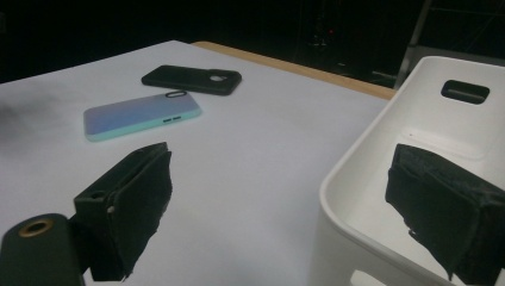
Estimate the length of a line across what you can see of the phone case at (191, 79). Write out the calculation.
Actual span: about 16.8 cm
Edges: (143, 76), (237, 83)
Span in pixels = sqrt((237 - 143)^2 + (83 - 76)^2) = 94 px
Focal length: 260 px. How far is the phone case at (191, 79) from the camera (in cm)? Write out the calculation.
Depth = focal length * actual span / span in pixels = 260 * 16.8 / 94 = 46.5 cm
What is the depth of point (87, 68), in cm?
50.8
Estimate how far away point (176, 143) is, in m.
0.309
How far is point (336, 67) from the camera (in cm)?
209.4
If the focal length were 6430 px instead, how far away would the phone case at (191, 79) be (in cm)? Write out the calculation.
Depth = focal length * actual span / span in pixels = 6430 * 16.8 / 94 = 1149.2 cm
